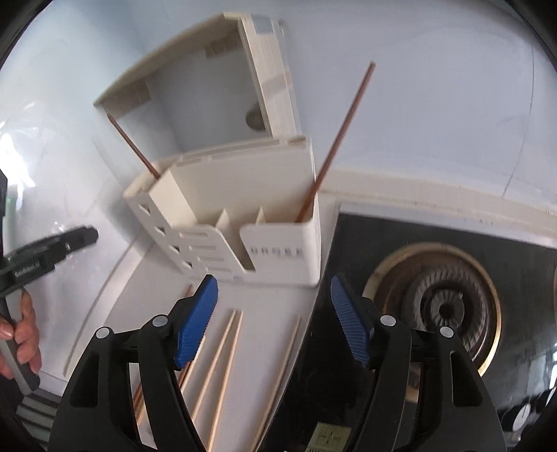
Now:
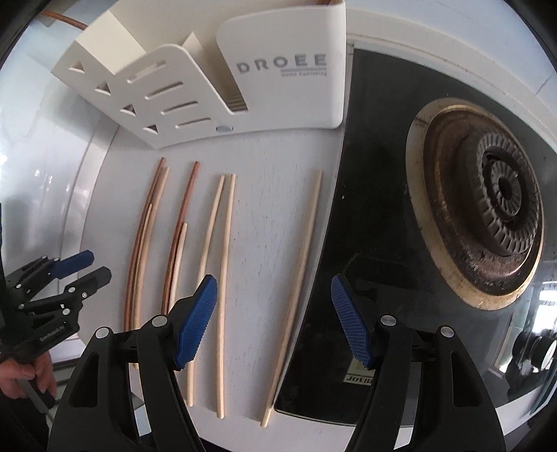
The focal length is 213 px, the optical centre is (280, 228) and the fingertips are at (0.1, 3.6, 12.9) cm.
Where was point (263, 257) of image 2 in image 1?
[255, 367]
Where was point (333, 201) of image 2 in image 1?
[305, 336]
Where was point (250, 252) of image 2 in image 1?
[246, 363]
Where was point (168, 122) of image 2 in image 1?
[201, 265]
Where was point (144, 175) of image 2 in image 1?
[174, 292]
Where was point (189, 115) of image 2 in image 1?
[216, 265]
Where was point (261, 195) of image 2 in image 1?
[258, 327]
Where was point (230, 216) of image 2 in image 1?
[236, 338]
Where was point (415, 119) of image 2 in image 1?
[373, 273]
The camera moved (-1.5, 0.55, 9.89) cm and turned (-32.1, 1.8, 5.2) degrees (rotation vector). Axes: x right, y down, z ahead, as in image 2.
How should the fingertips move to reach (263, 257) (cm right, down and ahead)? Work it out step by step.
Match in image 1: (255, 367)
Lens distortion: too large to triangulate
Depth ≈ 17.0 cm
Right of the camera = (x - centre x) * depth / focal length = (263 - 280) * 17.0 / 213 = -1.4 cm
Down from the camera = (y - centre y) * depth / focal length = (257 - 228) * 17.0 / 213 = 2.3 cm
Offset = (right, down, depth) - fingertips = (-1.4, 2.3, 17.0) - (0.1, 3.6, 12.9) = (-1.5, -1.3, 4.1) cm
Would closing now pinch that exact spot? no
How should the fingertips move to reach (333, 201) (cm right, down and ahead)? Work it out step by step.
Match in image 1: (305, 336)
Lens distortion: too large to triangulate
Depth ≈ 16.4 cm
Right of the camera ≈ 4.2 cm
Down from the camera ≈ -2.2 cm
Offset = (right, down, depth) - fingertips = (4.2, -2.2, 16.4) - (0.1, 3.6, 12.9) = (4.1, -5.8, 3.5) cm
Would closing now pinch that exact spot? no
